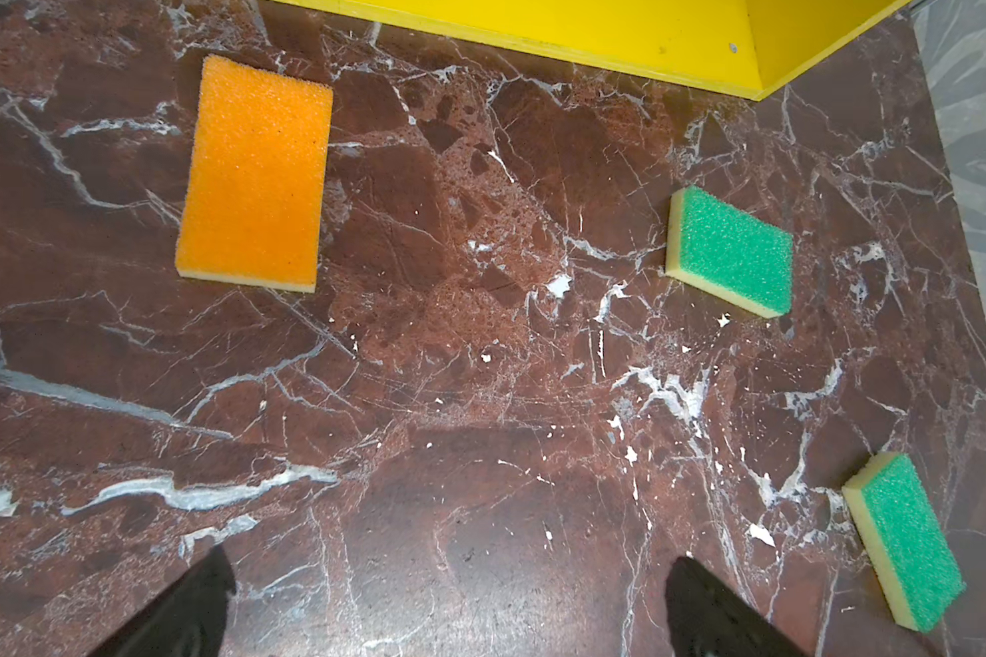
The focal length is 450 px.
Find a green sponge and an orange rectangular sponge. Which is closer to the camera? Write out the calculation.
Green sponge: at (730, 254), depth ≈ 35.7 cm
Orange rectangular sponge: at (255, 193), depth ≈ 24.4 cm
Comparison: 24.4 < 35.7
Answer: orange rectangular sponge
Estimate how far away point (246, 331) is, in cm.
25.0
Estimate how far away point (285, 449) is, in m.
0.25
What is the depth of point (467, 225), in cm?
30.6
